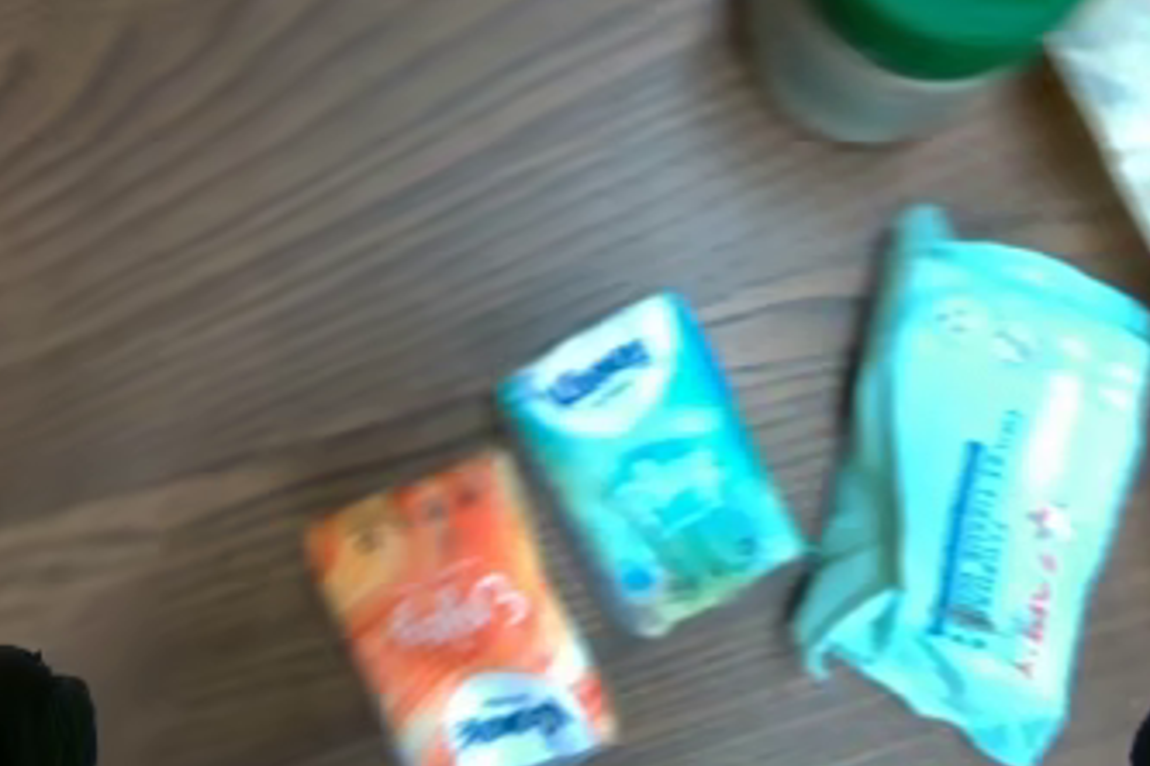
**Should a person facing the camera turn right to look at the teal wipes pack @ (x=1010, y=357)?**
no

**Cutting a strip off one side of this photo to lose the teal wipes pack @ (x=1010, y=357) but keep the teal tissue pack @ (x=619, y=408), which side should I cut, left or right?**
right

